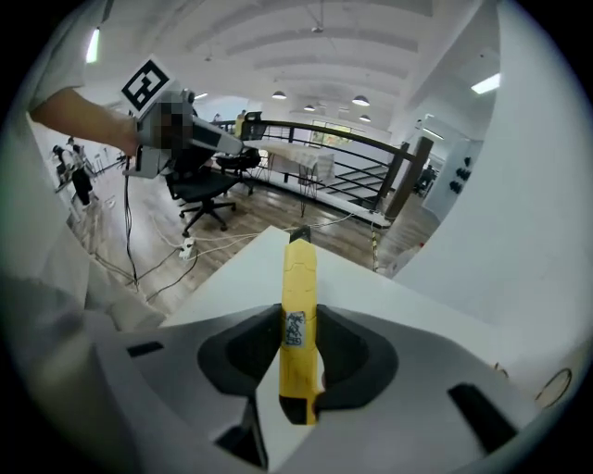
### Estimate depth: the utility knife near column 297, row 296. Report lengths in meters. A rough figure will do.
0.11 meters.

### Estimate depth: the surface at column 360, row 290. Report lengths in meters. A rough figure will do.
0.20 meters.

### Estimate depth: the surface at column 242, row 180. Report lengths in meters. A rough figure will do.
2.03 meters.

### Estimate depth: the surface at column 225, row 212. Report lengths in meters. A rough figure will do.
1.57 meters.

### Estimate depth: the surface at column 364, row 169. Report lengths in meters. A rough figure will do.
1.78 meters.

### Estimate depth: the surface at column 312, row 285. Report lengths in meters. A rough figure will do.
0.11 meters.

